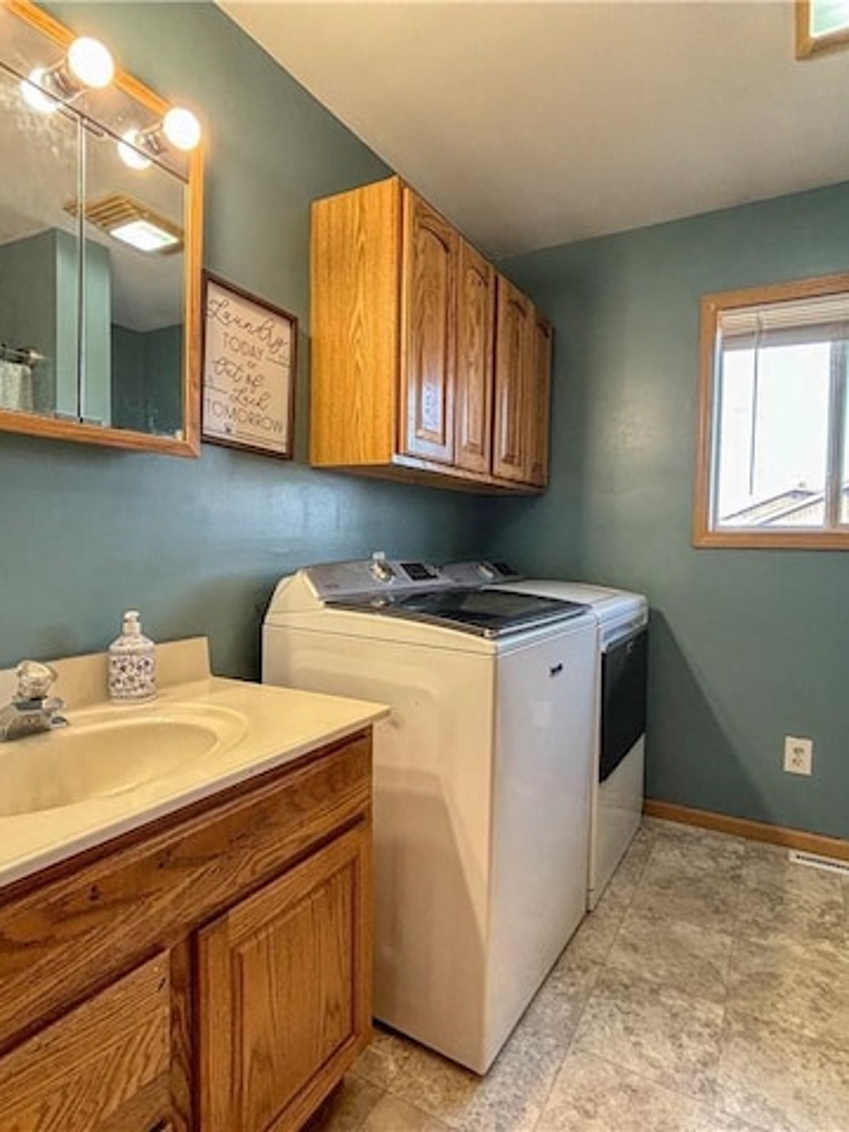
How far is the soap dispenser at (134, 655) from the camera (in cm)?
119.5
